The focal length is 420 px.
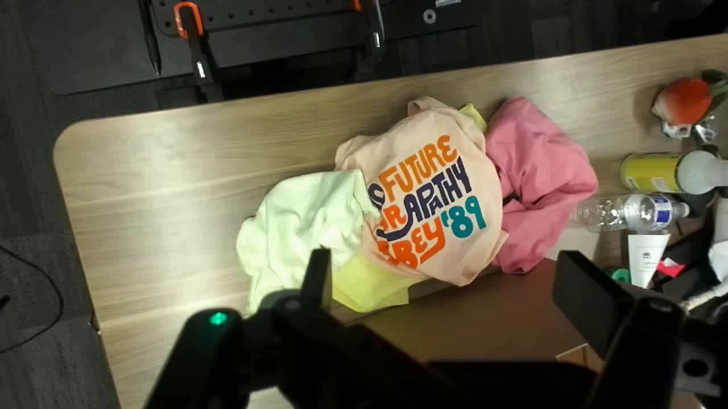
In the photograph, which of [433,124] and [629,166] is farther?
[629,166]

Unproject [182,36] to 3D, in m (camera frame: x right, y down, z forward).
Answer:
(-0.229, -0.213, 0.522)

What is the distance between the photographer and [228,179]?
24.00 inches

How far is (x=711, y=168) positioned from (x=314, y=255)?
0.752m

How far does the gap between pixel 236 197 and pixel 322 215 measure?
152 mm

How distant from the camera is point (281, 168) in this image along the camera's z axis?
62.4 centimetres

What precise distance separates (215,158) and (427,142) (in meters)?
0.307

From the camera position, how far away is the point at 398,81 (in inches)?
25.53

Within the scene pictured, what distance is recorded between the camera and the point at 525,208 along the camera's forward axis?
26.47 inches

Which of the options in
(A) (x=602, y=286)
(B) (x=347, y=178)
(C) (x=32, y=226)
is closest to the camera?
(A) (x=602, y=286)

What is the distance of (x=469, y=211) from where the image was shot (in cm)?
63.0

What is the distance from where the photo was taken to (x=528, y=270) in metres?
0.687

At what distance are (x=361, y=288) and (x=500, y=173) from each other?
0.286 metres

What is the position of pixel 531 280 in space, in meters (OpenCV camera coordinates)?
(0.259, 0.115, 0.650)

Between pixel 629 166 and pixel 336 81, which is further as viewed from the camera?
pixel 336 81

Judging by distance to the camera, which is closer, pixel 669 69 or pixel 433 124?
pixel 433 124

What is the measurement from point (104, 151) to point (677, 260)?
994 mm

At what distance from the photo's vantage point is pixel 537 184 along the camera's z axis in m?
0.662

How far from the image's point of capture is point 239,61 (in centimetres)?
55.4

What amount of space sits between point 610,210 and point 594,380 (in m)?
0.758

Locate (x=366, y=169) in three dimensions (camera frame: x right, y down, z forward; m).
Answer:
(0.001, -0.054, 0.600)

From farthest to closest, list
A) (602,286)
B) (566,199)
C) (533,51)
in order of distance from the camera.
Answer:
(533,51)
(566,199)
(602,286)

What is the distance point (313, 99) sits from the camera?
2.048 feet
